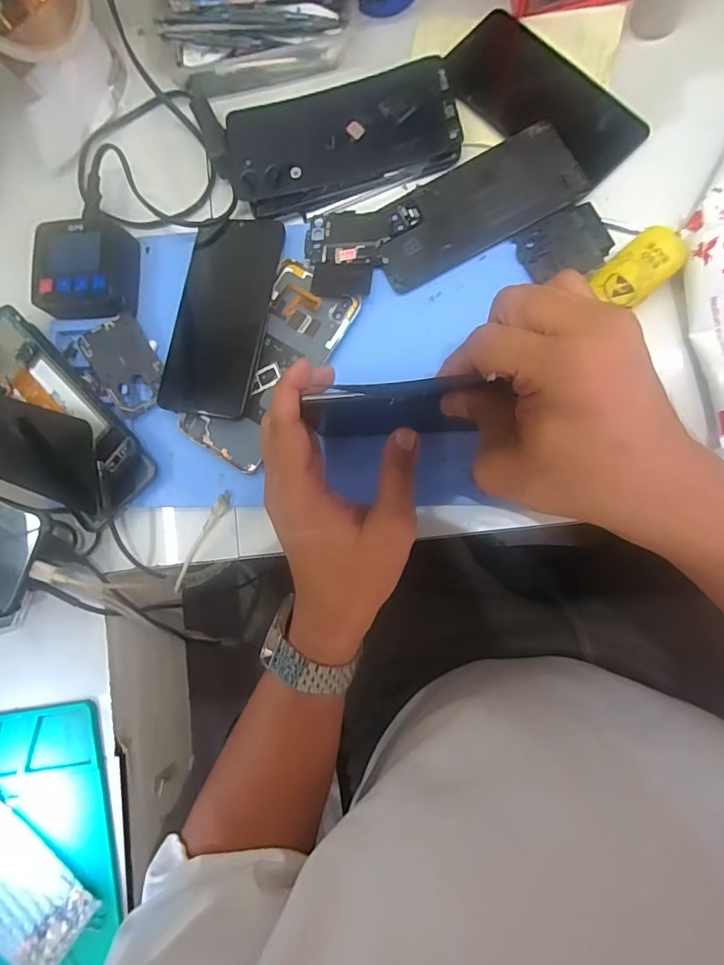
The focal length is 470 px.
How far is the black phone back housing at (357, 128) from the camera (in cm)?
36.4
